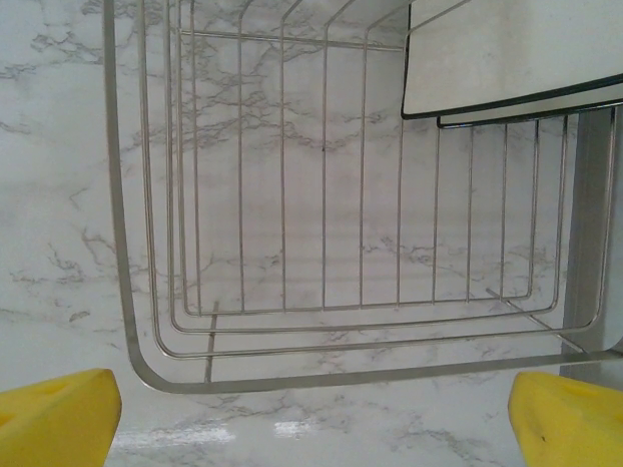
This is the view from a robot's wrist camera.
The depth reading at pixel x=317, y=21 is 30.4 cm.
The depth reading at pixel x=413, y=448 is 34.7 cm.
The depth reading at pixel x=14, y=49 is 26.9 cm.
